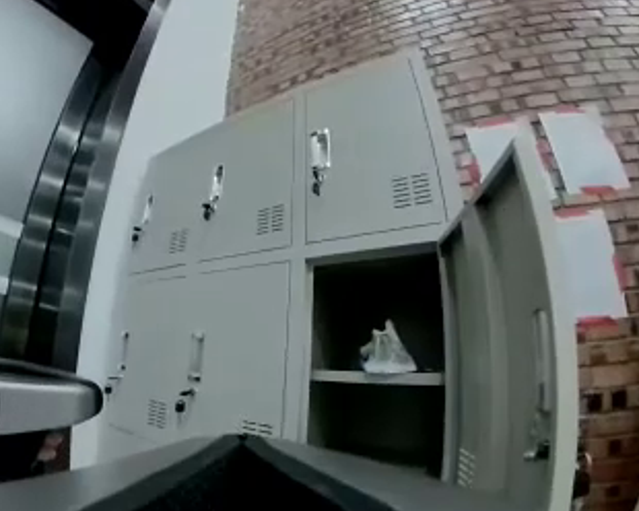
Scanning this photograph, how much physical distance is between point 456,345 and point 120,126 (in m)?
1.146

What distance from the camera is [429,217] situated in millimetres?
542

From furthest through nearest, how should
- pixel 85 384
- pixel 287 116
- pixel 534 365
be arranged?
pixel 287 116
pixel 534 365
pixel 85 384

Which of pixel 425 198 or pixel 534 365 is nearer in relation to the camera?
pixel 534 365

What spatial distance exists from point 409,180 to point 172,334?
624 millimetres

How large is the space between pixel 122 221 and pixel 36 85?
665 mm

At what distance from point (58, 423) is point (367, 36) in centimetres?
167.9

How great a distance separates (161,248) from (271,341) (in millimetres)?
448

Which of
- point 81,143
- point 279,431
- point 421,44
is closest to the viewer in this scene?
point 279,431

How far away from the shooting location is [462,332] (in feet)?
1.459

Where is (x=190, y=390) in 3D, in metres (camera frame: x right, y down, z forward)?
(-0.274, 0.295, 0.596)

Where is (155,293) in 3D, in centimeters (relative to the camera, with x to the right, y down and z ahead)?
(-43.2, 9.7, 74.4)

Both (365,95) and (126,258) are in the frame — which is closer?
(365,95)

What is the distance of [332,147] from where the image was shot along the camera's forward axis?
671mm

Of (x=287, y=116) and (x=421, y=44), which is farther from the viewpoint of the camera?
(x=421, y=44)

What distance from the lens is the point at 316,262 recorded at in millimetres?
608

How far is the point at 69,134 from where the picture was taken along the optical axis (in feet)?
2.920

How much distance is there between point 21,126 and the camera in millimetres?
733

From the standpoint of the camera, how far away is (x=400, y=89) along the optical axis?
65.0cm

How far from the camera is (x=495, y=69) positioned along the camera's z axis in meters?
1.031

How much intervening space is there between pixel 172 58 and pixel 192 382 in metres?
1.396

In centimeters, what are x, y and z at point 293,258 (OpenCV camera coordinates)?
(-5.0, 0.6, 61.9)

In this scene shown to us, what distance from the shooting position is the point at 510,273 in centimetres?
31.6
